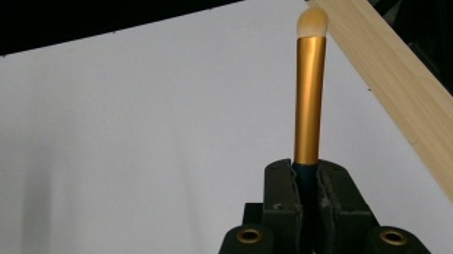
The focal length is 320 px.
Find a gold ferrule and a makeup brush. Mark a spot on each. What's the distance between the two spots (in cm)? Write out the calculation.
Gold ferrule: at (311, 44), depth ≈ 8.6 cm
Makeup brush: at (313, 18), depth ≈ 8.6 cm
Offset across the image ≈ 0.7 cm
Depth offset = 8.6 - 8.6 = 0.0 cm
Distance = √(offset across the image² + depth offset²) = √(0.7² + 0.0²) = 0.7 cm
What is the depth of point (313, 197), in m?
0.093
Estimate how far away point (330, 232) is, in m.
0.076
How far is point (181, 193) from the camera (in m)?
0.283
